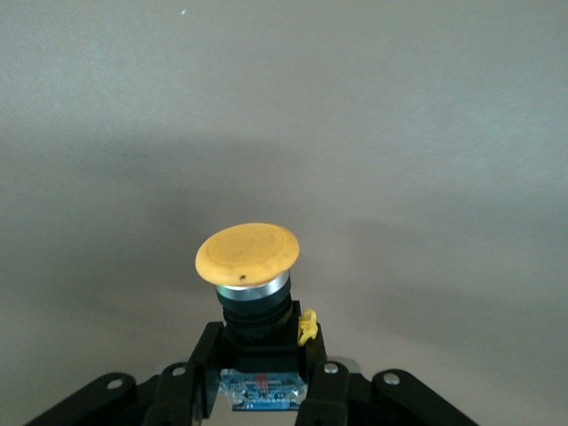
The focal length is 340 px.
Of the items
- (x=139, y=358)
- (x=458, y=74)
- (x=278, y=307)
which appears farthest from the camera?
(x=139, y=358)

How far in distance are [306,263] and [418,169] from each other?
4.17 inches

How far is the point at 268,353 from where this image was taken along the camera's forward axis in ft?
0.434

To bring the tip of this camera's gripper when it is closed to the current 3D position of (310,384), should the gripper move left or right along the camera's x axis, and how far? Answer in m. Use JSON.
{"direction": "right", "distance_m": 0.019}

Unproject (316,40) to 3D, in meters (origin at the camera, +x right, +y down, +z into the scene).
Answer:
(0.021, -0.118, 0.231)

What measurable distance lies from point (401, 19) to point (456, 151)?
0.095 m

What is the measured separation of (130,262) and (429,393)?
24.7 cm

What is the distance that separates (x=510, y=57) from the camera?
0.220 meters

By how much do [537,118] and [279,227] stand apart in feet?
0.665

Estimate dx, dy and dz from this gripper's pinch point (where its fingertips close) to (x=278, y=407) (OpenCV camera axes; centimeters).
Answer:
(0.8, 2.1, -2.1)

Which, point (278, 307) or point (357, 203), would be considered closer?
point (278, 307)

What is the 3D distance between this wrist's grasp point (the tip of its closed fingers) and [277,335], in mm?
33

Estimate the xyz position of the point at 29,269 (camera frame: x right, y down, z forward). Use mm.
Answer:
(-220, 47, 291)

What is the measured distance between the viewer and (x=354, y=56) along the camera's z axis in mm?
230

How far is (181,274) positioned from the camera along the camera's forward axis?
0.908ft

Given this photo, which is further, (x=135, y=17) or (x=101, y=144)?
(x=101, y=144)

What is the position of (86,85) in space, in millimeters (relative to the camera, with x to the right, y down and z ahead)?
(-149, -96, 254)

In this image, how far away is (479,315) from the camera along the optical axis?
25.7 cm

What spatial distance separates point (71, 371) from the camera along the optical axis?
1.011 feet

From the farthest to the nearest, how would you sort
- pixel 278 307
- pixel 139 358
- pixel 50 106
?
pixel 139 358
pixel 50 106
pixel 278 307

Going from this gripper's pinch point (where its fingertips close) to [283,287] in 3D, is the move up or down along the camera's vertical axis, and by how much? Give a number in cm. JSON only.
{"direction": "up", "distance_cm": 3.2}

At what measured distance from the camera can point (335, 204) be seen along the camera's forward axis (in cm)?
25.2

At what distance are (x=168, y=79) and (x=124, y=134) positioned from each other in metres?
0.054

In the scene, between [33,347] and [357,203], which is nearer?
[357,203]

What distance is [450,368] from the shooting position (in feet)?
0.880

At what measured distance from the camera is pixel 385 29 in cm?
22.5

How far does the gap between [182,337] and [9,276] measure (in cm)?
16.1
